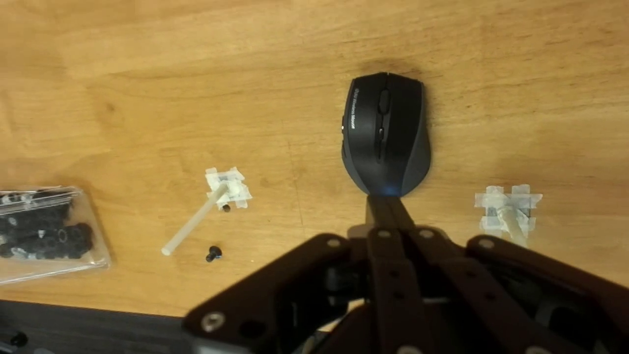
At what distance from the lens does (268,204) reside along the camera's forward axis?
0.360 metres

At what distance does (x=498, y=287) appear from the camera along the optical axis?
92 mm

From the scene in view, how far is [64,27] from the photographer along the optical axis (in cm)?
34.7

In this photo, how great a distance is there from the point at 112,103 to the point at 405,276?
0.368m

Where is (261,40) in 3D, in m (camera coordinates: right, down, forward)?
(-0.045, -0.115, 0.299)

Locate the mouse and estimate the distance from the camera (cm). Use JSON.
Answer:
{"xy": [385, 123], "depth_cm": 26.3}

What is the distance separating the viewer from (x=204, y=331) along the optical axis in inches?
3.25

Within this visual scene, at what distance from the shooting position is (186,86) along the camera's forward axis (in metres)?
0.335

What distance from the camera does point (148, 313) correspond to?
1.559 feet

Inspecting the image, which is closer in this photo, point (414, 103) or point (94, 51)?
point (414, 103)

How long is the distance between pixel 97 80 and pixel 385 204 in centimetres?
33.8

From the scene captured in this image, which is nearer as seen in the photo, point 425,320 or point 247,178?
point 425,320

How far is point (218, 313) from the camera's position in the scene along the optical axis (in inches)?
3.46

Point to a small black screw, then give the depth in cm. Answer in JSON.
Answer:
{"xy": [214, 253], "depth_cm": 39.7}

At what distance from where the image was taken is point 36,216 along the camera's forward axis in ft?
1.453

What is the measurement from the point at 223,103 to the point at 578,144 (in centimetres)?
28.9

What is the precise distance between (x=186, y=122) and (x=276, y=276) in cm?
28.5

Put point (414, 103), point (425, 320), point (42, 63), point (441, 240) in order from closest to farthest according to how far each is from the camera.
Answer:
point (425, 320) < point (441, 240) < point (414, 103) < point (42, 63)

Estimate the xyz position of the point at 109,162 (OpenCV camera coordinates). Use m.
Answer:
(-0.226, -0.018, 0.397)
